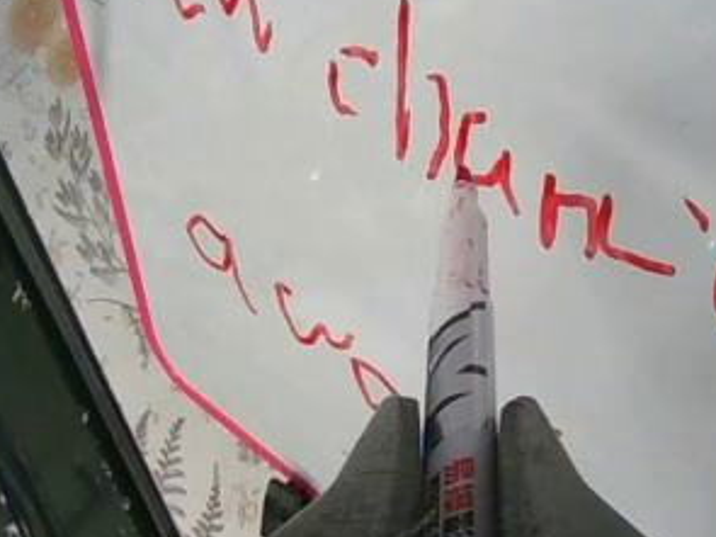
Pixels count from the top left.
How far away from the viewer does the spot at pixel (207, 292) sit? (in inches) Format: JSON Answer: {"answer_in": 15.1}
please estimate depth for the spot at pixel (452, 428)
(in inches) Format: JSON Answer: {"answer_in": 5.0}
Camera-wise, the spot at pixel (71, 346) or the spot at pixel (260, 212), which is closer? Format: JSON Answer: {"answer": "spot at pixel (260, 212)"}
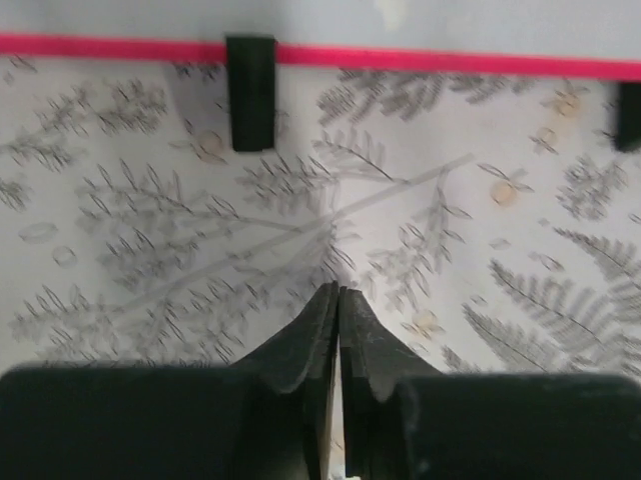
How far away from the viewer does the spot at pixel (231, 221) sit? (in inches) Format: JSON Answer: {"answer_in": 6.0}
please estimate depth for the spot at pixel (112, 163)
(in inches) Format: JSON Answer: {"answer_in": 5.8}
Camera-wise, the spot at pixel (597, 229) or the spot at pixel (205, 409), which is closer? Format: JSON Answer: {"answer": "spot at pixel (205, 409)"}
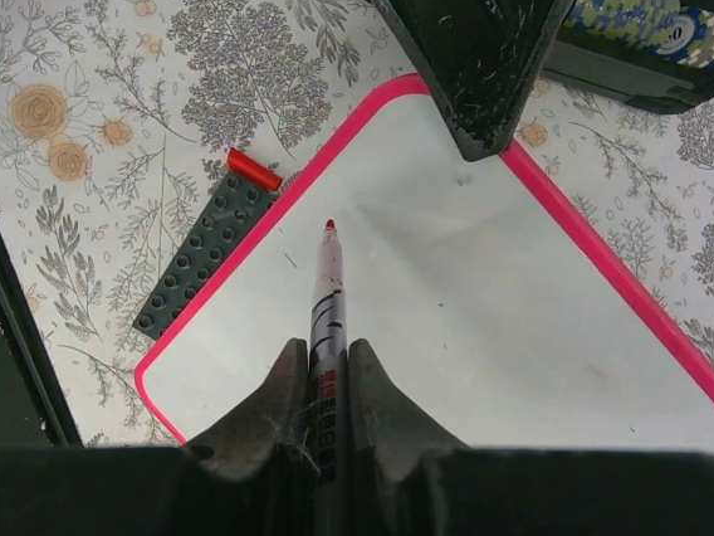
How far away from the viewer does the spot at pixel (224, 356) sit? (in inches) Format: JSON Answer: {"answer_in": 10.8}
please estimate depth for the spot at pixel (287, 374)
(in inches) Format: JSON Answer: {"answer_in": 4.3}
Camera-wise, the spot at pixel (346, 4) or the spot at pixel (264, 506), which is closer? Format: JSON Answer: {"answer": "spot at pixel (264, 506)"}
